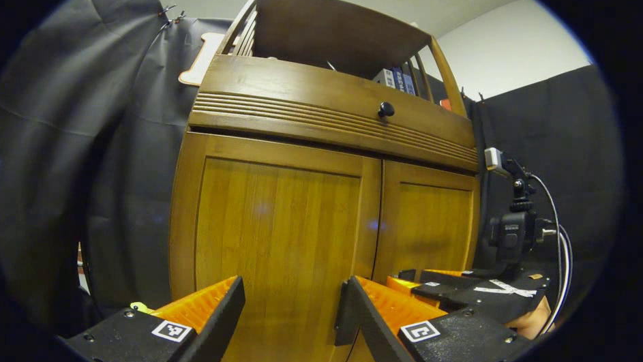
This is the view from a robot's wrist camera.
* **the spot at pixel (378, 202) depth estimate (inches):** 12
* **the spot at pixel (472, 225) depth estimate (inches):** 15
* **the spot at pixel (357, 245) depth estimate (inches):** 11
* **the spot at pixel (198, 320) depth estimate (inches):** 3
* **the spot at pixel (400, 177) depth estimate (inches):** 13
